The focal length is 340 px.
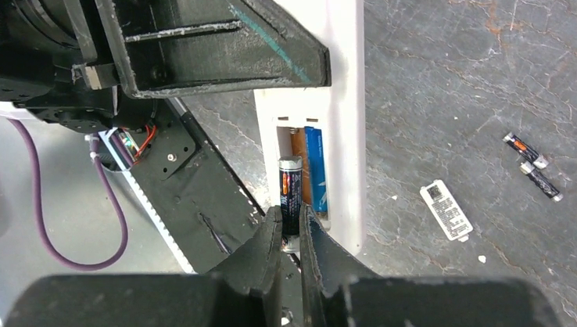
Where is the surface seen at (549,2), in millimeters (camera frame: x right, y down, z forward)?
(235, -145, 301)

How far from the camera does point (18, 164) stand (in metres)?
0.532

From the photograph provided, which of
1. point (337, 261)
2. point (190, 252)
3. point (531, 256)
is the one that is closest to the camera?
point (337, 261)

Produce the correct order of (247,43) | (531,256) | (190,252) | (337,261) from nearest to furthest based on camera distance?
(337,261), (247,43), (531,256), (190,252)

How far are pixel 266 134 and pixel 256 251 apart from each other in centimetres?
7.4

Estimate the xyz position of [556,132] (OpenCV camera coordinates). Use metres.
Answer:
(0.240, -0.028, 0.295)

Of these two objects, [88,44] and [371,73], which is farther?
[371,73]

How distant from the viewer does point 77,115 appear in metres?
0.323

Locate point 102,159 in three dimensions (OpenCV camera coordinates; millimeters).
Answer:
(-259, -5, 473)

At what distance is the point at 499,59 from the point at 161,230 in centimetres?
42.3

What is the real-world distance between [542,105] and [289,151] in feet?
0.901

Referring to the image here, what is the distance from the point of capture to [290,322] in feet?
1.213

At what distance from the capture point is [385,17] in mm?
350

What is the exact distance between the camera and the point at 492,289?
3.2 cm

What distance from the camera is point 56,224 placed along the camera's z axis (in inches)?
19.66

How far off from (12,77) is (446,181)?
1.157ft

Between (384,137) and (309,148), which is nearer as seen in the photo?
(309,148)

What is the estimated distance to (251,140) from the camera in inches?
15.66

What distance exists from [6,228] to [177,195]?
333mm

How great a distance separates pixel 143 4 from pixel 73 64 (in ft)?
0.724

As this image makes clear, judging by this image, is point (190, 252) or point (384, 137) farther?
point (190, 252)

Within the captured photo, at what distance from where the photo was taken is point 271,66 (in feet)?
0.417

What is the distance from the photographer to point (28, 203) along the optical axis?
522 mm
